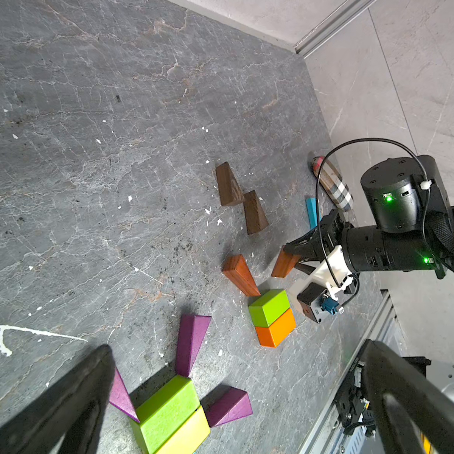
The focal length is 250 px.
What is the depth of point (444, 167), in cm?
61.9
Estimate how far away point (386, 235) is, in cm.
29.9
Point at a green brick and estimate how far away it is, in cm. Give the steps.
Pixel: (171, 405)
Opposite edges: (149, 398), (178, 428)
Size in pixels = √((178 - 149)² + (428 - 398)²) = 42 px
True size ≈ 3.9 cm
Depth = focal length × true size / size in pixels = 250 × 3.9 / 42 = 23.2 cm
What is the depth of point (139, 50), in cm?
35.5
